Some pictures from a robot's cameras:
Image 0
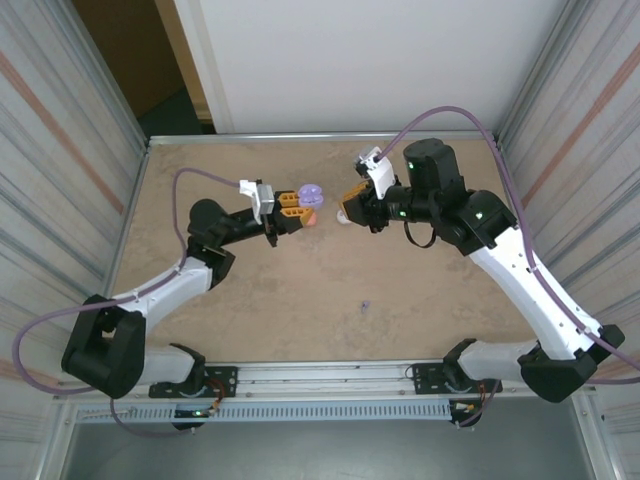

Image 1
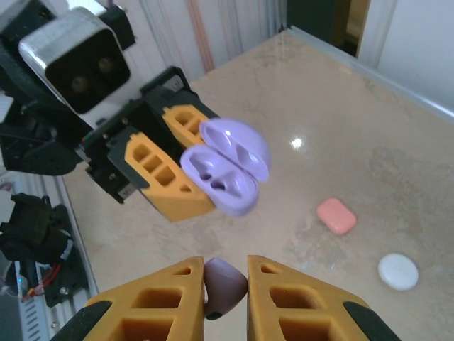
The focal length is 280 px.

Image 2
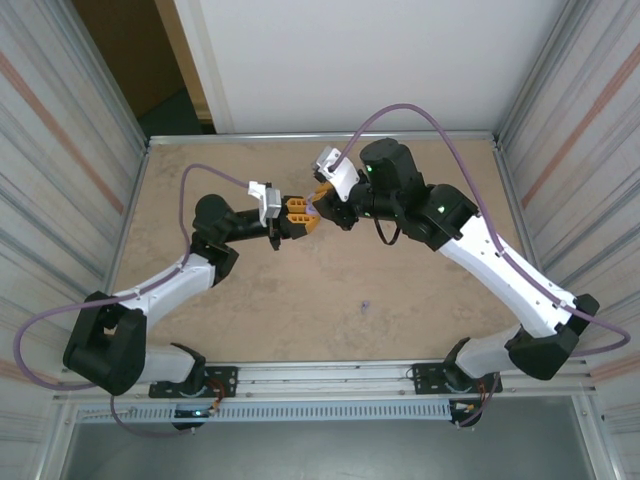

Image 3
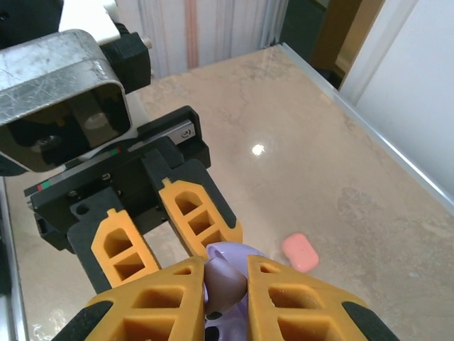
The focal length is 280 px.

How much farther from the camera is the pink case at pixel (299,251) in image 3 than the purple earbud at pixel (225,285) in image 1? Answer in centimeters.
35.9 cm.

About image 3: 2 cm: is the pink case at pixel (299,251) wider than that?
Yes.

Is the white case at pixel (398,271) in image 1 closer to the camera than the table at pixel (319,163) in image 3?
Yes.

